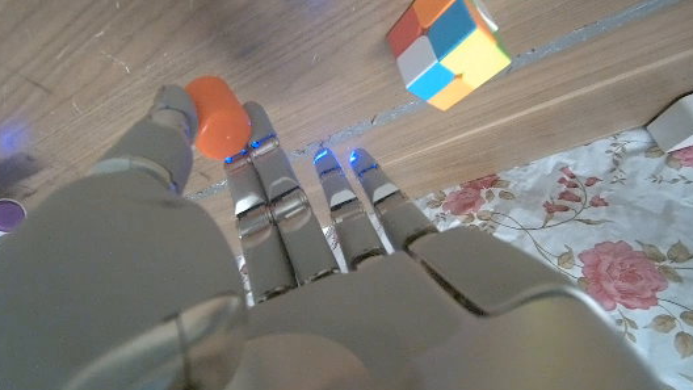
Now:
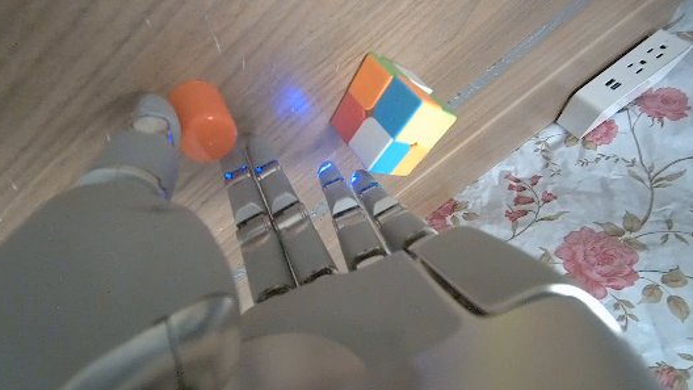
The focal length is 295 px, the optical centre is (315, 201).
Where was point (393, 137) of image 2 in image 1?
[438, 58]
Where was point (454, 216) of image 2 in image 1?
[491, 190]
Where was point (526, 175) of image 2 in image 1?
[585, 174]
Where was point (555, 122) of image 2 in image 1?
[645, 128]
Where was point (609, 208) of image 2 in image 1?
[661, 232]
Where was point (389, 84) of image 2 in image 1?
[451, 4]
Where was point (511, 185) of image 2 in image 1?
[563, 179]
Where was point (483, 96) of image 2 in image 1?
[562, 62]
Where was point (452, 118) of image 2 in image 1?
[505, 60]
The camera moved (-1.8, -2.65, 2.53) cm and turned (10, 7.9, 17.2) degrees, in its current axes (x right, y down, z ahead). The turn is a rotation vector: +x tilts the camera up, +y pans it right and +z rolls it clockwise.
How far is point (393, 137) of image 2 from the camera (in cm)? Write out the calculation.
Same point in image 1: (438, 58)
Lens distortion: small, but non-square pixels can throw off triangulation
Depth: about 16.7 cm
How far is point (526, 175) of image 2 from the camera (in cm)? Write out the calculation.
Same point in image 1: (585, 174)
Lens distortion: small
With the camera's turn undone = (585, 174) rotated by (-10, -7.9, -17.2) degrees = (504, 161)
Parallax in x = 504 - 526 = -22 px
Pixels from centre = 504 - 315 = 189 px
Depth = (focal length * move right - pixels from centre * move ahead) / parallax = (295 * (-1.8) - 189 * 2.53) / (-22) = (-531 - 478.17) / (-22) = -1009.17 / (-22) = 45.9 cm
